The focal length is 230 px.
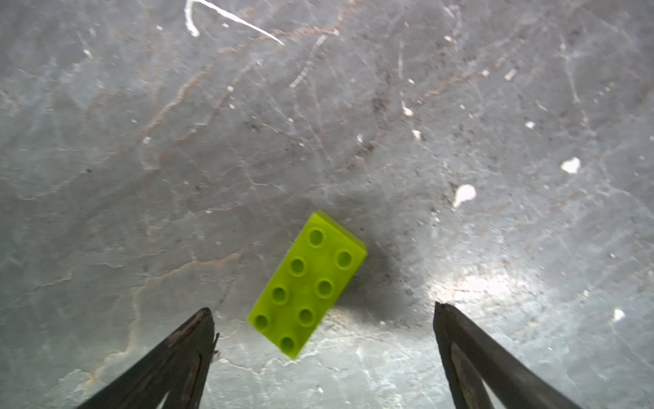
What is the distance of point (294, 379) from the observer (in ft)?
0.441

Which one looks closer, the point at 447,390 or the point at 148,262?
the point at 447,390

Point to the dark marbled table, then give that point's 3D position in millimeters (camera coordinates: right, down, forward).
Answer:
[141, 141], at (-118, -31, 145)

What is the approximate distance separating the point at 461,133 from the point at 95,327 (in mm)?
254

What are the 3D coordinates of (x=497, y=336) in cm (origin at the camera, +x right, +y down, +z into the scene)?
(8.9, 7.0, 11.9)

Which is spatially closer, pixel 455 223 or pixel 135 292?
pixel 455 223

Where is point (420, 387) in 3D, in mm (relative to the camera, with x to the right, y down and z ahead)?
(51, 99, 125)

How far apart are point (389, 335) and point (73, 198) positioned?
0.218 m

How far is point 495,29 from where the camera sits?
4.63 inches

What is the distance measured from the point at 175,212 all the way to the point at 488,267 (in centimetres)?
18.3

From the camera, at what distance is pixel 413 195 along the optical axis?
0.124 metres

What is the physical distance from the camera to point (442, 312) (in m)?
0.092

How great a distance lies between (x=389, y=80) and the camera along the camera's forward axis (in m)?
0.125

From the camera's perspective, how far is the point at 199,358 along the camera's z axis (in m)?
0.084

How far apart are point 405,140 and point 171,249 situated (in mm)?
154

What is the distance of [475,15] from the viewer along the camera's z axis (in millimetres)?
119

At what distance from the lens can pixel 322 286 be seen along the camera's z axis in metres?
0.110
